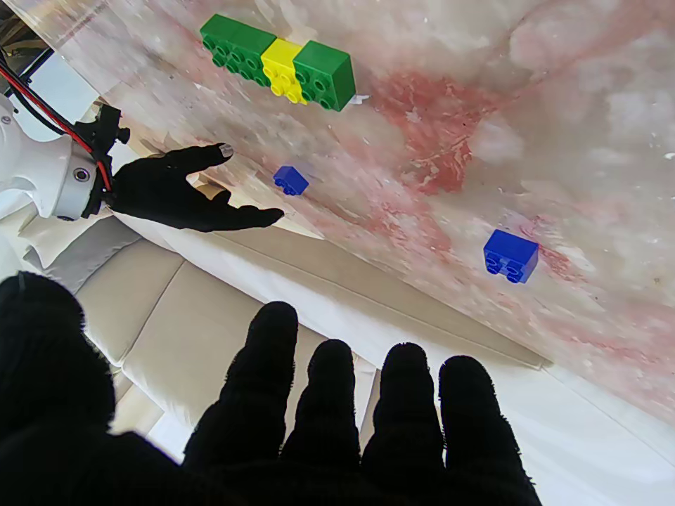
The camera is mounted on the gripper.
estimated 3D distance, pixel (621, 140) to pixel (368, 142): 159 millimetres
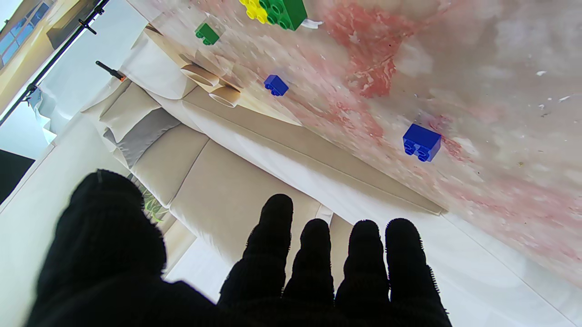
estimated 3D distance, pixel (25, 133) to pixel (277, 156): 3025 millimetres
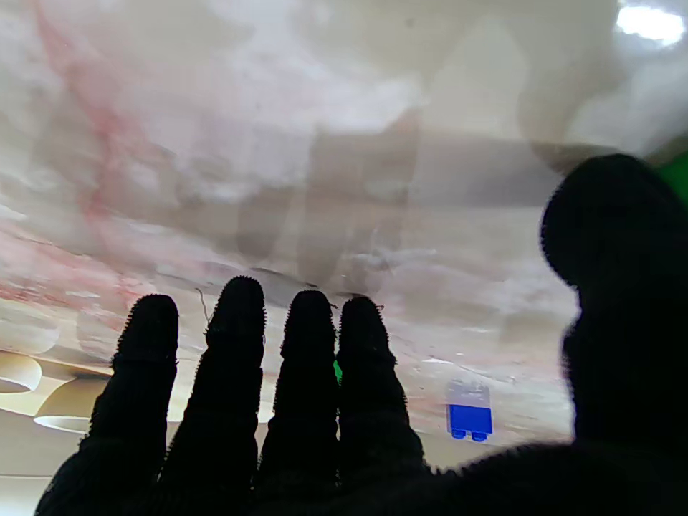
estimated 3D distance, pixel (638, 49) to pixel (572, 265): 37 millimetres
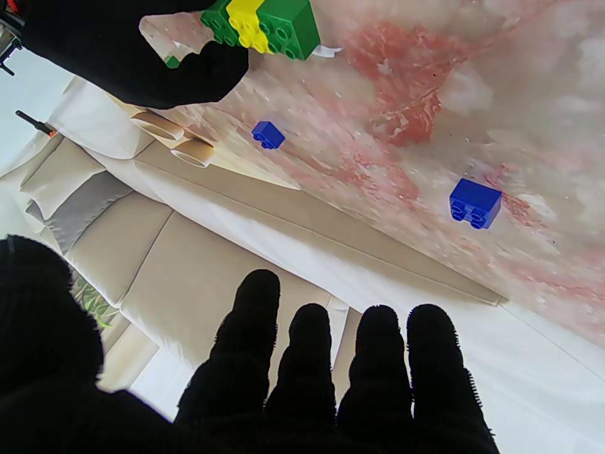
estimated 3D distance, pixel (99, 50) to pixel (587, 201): 333 millimetres
